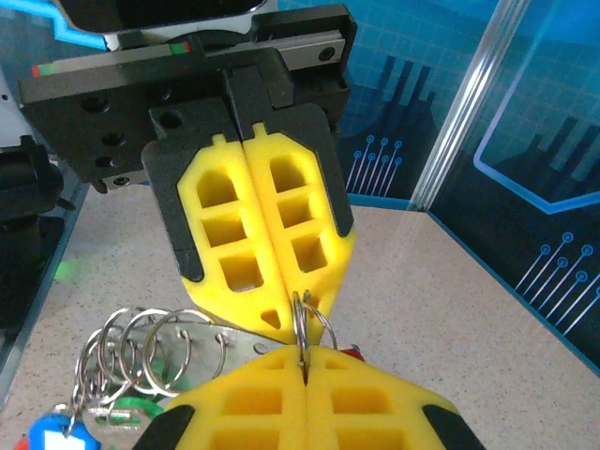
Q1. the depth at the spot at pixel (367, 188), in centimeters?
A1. 89.3 centimeters

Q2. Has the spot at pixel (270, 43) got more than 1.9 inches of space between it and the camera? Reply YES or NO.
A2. YES

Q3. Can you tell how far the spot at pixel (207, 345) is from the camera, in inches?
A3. 4.6 inches

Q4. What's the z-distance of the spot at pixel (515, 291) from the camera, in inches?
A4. 27.2 inches

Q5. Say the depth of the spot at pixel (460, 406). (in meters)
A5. 0.410 meters

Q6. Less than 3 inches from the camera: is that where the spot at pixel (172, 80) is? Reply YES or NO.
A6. NO

